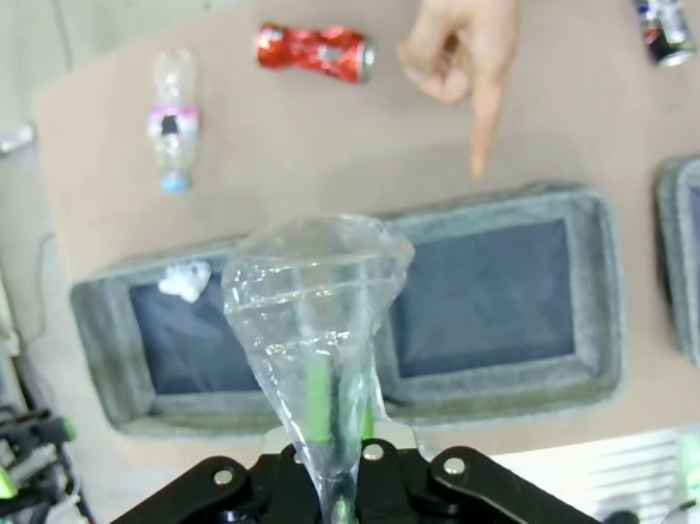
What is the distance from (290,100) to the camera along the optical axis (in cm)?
56.9

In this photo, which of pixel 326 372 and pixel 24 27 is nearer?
pixel 326 372

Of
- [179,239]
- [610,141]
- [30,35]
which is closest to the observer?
[610,141]

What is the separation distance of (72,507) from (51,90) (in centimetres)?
203.6

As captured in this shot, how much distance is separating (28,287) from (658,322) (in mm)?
2092

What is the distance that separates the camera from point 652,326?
0.518 metres

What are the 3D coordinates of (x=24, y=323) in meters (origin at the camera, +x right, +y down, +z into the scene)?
(-1.353, 0.256, 1.834)

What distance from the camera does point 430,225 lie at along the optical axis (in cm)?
54.7

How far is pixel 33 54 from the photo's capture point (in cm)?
167.2

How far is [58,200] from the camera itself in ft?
2.198

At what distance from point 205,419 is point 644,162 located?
0.613 meters

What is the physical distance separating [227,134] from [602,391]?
0.515 metres

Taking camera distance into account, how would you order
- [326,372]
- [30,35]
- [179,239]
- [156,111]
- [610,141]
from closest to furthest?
[326,372] < [610,141] < [156,111] < [179,239] < [30,35]

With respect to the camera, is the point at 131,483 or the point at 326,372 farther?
the point at 131,483

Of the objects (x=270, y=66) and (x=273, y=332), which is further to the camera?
(x=270, y=66)

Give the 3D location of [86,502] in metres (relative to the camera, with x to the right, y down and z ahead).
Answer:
(-1.194, 1.099, 1.950)

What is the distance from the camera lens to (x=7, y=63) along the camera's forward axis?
5.620 ft

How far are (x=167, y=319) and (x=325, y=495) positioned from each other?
599 mm

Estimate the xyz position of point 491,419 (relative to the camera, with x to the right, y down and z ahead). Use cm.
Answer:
(14.7, 16.2, 50.1)

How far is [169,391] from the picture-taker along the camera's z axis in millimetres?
670

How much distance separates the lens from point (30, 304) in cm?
181.0

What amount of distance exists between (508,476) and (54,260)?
2022 mm

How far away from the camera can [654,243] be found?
0.504m
